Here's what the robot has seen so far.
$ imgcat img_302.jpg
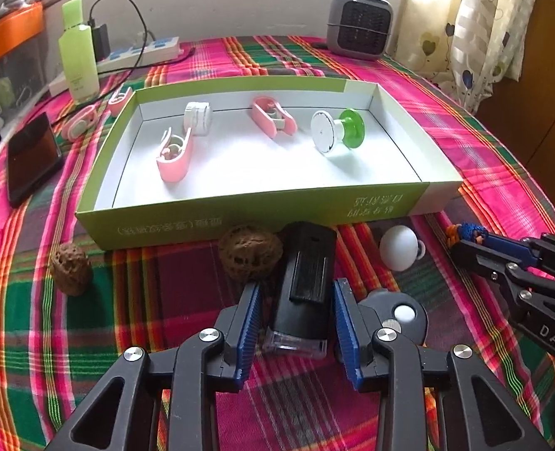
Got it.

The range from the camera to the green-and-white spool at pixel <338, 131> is seven inches.
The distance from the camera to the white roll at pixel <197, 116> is seven inches.
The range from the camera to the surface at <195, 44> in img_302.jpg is fifteen inches.
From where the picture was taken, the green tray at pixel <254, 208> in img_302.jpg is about five inches away.
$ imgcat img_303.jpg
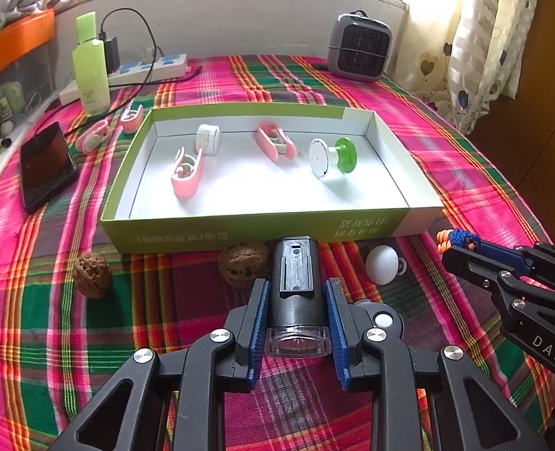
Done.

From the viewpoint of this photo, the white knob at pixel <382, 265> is six inches away.
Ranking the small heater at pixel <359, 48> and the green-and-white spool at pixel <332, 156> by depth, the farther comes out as the small heater.
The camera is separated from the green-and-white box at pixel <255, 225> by six inches.
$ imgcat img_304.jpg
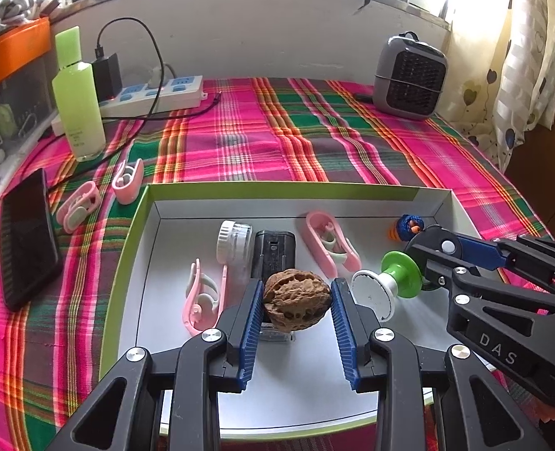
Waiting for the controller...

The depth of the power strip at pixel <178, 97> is twelve inches.
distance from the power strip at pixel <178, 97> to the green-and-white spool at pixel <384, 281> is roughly thirteen inches
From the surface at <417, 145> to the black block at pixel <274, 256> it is eleven inches.
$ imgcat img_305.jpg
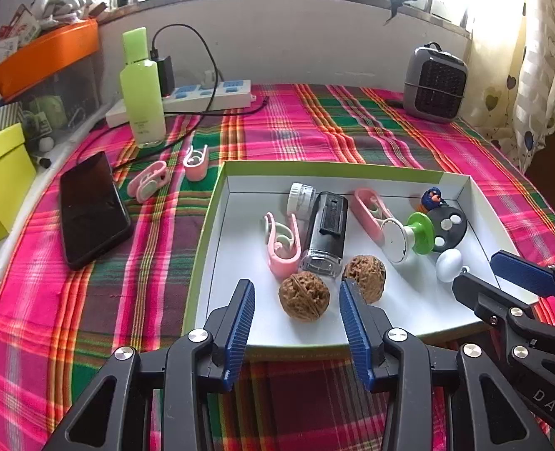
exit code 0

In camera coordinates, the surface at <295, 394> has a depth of five inches.
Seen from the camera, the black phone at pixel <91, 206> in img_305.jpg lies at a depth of eight inches.
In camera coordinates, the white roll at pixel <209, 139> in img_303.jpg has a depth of eight inches.
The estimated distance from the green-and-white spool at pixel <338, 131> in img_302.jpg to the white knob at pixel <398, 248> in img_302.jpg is four inches.
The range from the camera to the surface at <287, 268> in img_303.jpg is five inches.
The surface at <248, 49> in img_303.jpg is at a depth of twenty-one inches.
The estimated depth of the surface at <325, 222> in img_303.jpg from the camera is six inches.
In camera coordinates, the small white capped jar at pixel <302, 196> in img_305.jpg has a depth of eight inches.
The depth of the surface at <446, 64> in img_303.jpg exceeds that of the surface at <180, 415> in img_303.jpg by nineteen inches.
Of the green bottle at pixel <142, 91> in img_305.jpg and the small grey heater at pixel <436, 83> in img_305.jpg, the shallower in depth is the green bottle.
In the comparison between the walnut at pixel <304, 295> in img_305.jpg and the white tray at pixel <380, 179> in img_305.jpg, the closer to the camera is the walnut.
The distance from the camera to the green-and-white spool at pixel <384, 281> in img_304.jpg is five inches.
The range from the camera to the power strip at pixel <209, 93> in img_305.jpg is fourteen inches.
